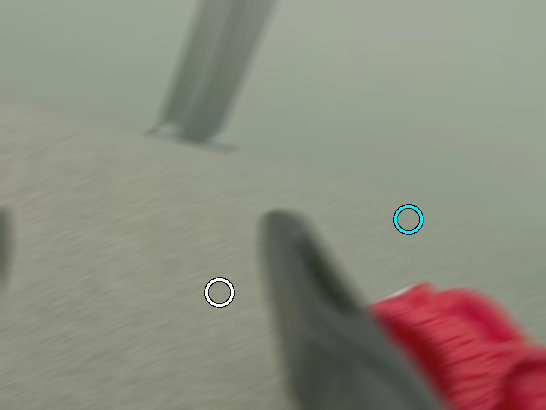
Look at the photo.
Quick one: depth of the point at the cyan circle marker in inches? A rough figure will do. Approx. 18 inches.
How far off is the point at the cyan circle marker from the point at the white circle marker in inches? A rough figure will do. Approx. 8 inches.
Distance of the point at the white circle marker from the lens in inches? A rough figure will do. Approx. 11 inches.
